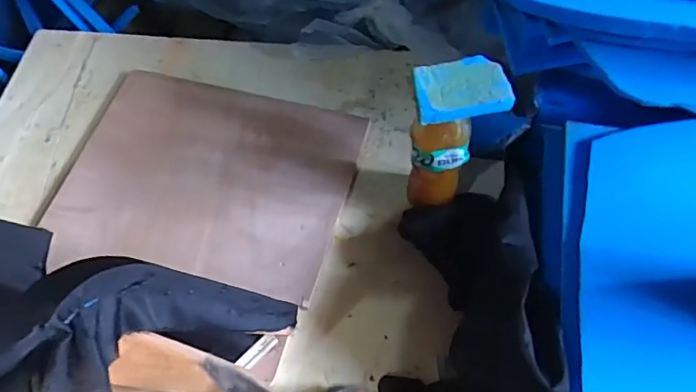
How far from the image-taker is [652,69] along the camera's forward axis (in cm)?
59.7

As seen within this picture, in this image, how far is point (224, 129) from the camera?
900 mm

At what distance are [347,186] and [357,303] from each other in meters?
0.19

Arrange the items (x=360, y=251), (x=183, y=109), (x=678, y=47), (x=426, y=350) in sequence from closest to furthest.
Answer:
(x=678, y=47) → (x=426, y=350) → (x=360, y=251) → (x=183, y=109)

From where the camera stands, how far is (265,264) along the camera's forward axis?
786mm

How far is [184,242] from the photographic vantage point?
81.6 centimetres

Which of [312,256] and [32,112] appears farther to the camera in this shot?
[32,112]

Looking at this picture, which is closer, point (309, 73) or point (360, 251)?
point (360, 251)

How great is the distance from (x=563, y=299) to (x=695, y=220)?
0.30 metres

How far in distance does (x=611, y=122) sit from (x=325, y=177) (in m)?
0.47

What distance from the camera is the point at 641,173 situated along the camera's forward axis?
870 millimetres

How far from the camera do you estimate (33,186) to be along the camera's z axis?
899 millimetres

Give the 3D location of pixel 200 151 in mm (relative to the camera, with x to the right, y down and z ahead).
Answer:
(-256, -77, 888)

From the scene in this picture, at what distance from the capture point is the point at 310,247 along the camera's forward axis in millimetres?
797

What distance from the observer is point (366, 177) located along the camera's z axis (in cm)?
86.1

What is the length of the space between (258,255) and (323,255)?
0.333ft

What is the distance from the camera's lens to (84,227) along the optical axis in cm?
83.3

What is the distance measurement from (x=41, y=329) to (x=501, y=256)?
50.0cm

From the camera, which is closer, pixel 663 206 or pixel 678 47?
pixel 678 47

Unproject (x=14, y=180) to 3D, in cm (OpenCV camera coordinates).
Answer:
(-59.3, -2.8, 90.7)

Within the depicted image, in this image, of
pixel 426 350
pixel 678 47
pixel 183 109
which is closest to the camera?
pixel 678 47

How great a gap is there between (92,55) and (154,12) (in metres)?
0.33

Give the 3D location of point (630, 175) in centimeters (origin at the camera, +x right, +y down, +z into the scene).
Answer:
(49.3, -3.6, 89.1)
